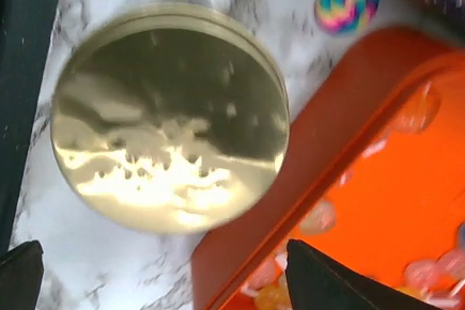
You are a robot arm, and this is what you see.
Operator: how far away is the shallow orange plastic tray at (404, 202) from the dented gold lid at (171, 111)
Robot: My estimate is 0.171 metres.
